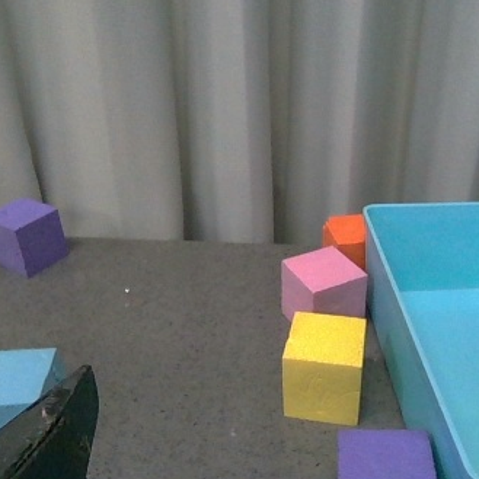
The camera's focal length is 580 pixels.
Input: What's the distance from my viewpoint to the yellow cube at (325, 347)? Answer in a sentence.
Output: The yellow cube at (325, 347) has a depth from the camera of 44.5 cm.
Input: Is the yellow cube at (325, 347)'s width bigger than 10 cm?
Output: nope
